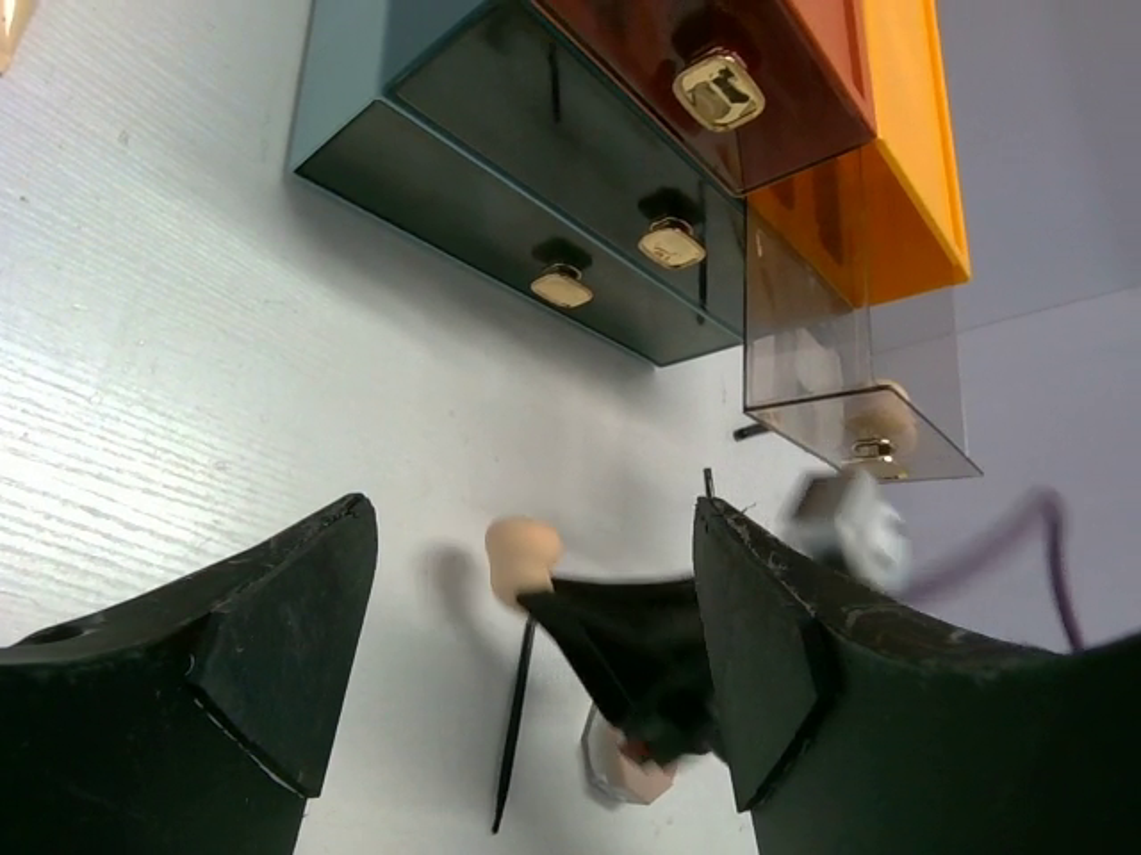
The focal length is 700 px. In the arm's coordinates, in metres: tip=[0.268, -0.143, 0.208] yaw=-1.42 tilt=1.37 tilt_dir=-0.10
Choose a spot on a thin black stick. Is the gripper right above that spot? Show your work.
Thin black stick: pixel (501, 800)
Spot straight below the gripper: (151, 592)
Error right in the image ≈ 0.191 m
Error up in the image ≈ -0.088 m
Image right, in the arm's axes = (cos(yaw), sin(yaw)) = (cos(-1.42), sin(-1.42)) = (0.150, -0.989)
Image up, in the arm's axes = (-sin(yaw), cos(yaw)) = (0.989, 0.150)
Move = error right · image right + error up · image up = 0.191 · (0.150, -0.989) + (-0.088) · (0.989, 0.150) = (-0.058, -0.202) m
Goal = tip + move = (0.268, -0.143) + (-0.058, -0.202) = (0.210, -0.345) m
Length of the move = √((-0.058)² + (-0.202)²) = 0.210 m
Lined up (within 0.02 m)? 0.210 ≥ 0.02, so no
